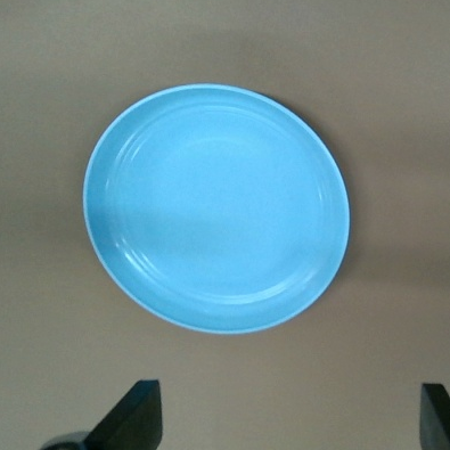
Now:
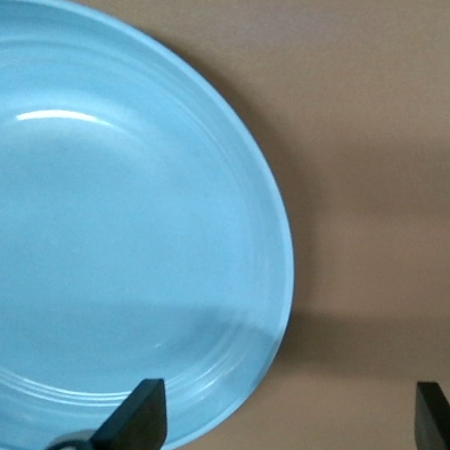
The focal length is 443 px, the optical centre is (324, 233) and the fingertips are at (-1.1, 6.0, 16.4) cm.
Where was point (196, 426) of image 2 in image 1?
[296, 307]
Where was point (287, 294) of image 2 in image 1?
[346, 231]
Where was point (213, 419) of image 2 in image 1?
[308, 301]
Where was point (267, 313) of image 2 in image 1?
[333, 243]
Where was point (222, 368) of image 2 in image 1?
[309, 274]
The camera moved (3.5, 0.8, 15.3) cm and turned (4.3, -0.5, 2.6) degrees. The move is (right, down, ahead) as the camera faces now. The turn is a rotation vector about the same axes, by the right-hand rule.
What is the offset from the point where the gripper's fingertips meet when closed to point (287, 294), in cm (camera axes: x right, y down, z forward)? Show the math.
Match in image 1: (346, 231)
Lens distortion: small
Corrected for the turn = (346, 231) rotated by (-4.3, 0.5, -2.6) degrees = (351, 263)
Shift in x = 351 - 287 = 64 px
Pixels from centre = 351 - 324 = 27 px
Depth = (focal length × move right - pixels from centre × move ahead) / shift = (443 × 3.5 - 27 × 15.3) / 64 = (1550.5 - 413.1) / 64 = 1137.4 / 64 = 17.8 cm
Right of the camera = (x - centre x) × depth / focal length = (287 - 324) × 17.8 / 443 = -1.5 cm
Down from the camera = (y - centre y) × depth / focal length = (294 - 233) × 17.8 / 443 = 2.5 cm
Offset = (right, down, depth) - fingertips = (-1.5, 2.5, 17.8) - (-1.1, 6.0, 16.4) = (-0.4, -3.5, 1.4) cm
Between the fingers? no
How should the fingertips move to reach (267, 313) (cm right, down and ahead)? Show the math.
Match in image 1: (333, 243)
Lens distortion: small
Corrected for the turn = (333, 243) rotated by (-4.3, 0.5, -2.6) degrees = (338, 276)
Shift in x = 338 - 267 = 71 px
Pixels from centre = 338 - 324 = 14 px
Depth = (focal length × move right - pixels from centre × move ahead) / shift = (443 × 3.5 - 14 × 15.3) / 71 = (1550.5 - 214.2) / 71 = 1336.3 / 71 = 18.8 cm
Right of the camera = (x - centre x) × depth / focal length = (267 - 324) × 18.8 / 443 = -2.4 cm
Down from the camera = (y - centre y) × depth / focal length = (313 - 233) × 18.8 / 443 = 3.4 cm
Offset = (right, down, depth) - fingertips = (-2.4, 3.4, 18.8) - (-1.1, 6.0, 16.4) = (-1.3, -2.6, 2.4) cm
Between the fingers? no
